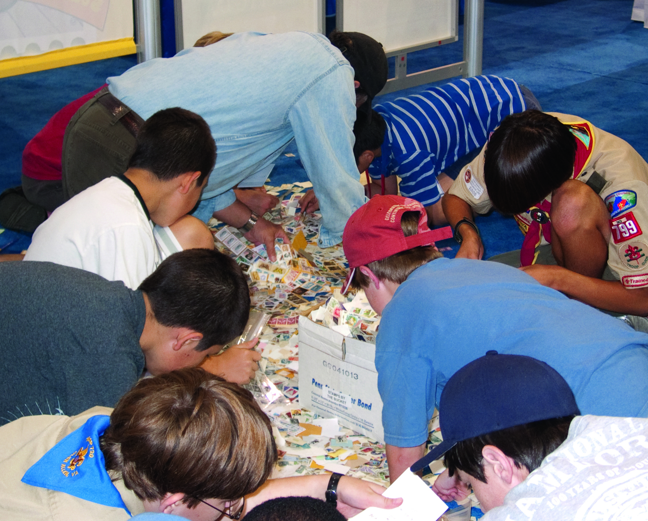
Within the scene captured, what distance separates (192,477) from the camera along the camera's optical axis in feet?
3.44

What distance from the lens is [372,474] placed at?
1703 millimetres

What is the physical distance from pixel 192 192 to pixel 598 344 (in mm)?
1293

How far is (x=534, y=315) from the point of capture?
1276 millimetres

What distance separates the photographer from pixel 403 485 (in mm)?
1252

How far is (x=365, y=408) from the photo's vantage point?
1812mm

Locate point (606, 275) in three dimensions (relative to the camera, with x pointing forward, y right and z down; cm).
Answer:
(223, 98, 5)

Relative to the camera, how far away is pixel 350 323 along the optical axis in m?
2.17

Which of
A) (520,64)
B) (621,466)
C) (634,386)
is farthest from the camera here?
(520,64)

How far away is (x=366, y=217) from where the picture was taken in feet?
5.37

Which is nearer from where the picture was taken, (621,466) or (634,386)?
(621,466)

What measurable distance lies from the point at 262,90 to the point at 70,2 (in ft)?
5.80

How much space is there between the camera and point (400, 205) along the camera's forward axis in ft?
5.45

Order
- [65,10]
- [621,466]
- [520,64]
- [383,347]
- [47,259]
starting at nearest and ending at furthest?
[621,466] → [383,347] → [47,259] → [65,10] → [520,64]

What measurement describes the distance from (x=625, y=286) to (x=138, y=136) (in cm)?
160

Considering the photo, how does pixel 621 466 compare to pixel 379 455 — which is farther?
pixel 379 455

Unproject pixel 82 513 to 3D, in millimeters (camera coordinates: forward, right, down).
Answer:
(1044, -390, 408)

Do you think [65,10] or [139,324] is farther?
[65,10]

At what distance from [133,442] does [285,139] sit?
1689mm

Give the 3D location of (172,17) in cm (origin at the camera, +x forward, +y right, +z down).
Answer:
(399, -93, -150)

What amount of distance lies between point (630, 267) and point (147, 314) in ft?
4.87

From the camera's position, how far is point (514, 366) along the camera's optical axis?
1.06 meters

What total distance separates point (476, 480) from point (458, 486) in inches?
17.9
